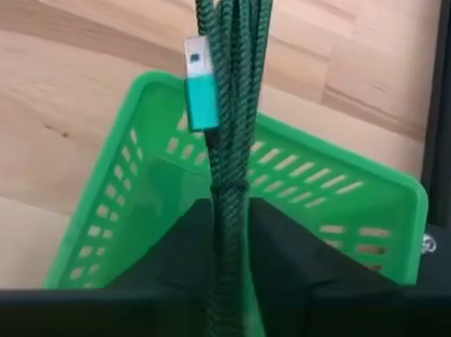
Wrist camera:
the green basket at (334, 211) sideways correction (millimetres; use signs: + is right) = +48
TCP to the green basket at (334, 211) along tool axis (millimetres) = 41
